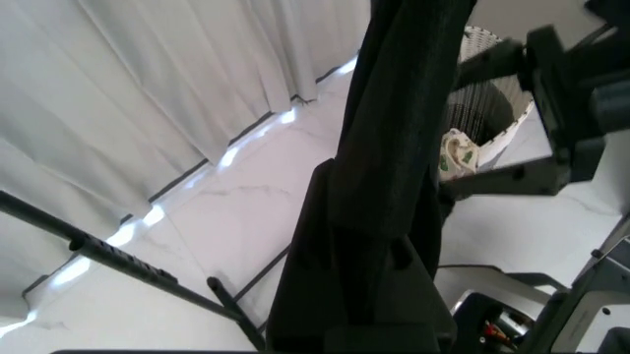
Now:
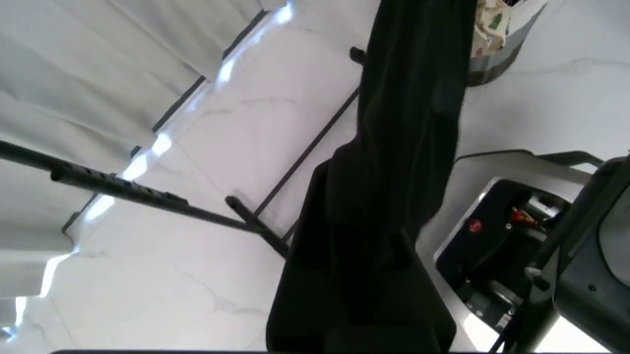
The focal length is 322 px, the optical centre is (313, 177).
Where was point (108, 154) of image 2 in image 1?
[99, 219]
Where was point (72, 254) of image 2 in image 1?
[26, 322]
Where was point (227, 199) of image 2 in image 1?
[209, 279]
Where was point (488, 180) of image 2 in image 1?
[463, 291]
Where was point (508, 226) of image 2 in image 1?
[482, 340]
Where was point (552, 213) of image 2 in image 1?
[522, 331]
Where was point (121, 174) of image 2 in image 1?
[105, 241]
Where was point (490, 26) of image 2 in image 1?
[463, 160]
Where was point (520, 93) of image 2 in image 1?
[490, 213]
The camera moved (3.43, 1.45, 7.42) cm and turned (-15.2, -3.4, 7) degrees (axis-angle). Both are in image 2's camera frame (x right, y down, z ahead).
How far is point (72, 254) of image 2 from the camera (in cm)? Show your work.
Match in image 1: (26, 322)
Lens distortion: small
Corrected for the turn = (26, 322) rotated by (15.2, 3.4, -7) degrees = (93, 252)
Shift in x = 93 - 72 = 21 px
Pixels from centre = 93 - 313 = -220 px
Depth = (focal length * move right - pixels from centre * move ahead) / shift = (322 * 3.43 - (-220) * 7.42) / 21 = (1104.46 - (-1632.4)) / 21 = 2736.86 / 21 = 130.3 cm
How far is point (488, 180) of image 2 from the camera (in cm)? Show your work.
Match in image 1: (463, 291)
Lens distortion: small
Corrected for the turn = (463, 291) rotated by (15.2, 3.4, -7) degrees = (486, 184)
Shift in y = 184 - 180 = 4 px, too small to triangulate
Depth ~ 75.2 cm
